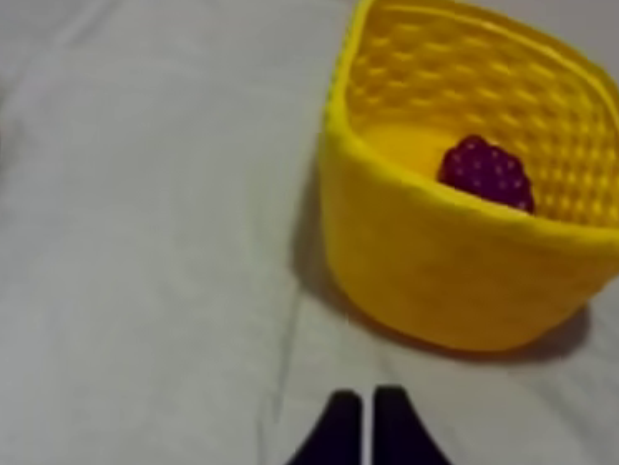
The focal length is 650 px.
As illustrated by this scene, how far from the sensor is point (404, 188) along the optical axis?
0.23 m

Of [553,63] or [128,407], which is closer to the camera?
[128,407]

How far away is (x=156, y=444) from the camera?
23.8 centimetres

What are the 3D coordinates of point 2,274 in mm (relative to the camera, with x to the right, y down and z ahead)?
(-147, 18, 283)

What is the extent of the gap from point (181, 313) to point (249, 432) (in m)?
0.07

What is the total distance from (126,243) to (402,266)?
0.457 feet

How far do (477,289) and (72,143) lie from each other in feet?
0.80

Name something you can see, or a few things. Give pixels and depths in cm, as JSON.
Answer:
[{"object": "yellow basket", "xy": [465, 279], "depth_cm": 24.8}]

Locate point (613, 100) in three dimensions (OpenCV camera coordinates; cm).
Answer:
(16.3, -7.4, 31.8)

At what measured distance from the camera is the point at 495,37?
35.2 centimetres

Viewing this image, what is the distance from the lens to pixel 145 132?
37.5 cm

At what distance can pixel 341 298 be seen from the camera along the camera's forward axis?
309mm

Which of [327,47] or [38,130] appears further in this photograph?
[327,47]

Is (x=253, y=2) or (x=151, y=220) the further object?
(x=253, y=2)

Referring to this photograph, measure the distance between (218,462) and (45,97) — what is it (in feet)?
0.87

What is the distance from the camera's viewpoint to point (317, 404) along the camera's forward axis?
264 millimetres

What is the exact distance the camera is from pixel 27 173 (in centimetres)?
33.4

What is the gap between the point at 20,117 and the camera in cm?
36.8
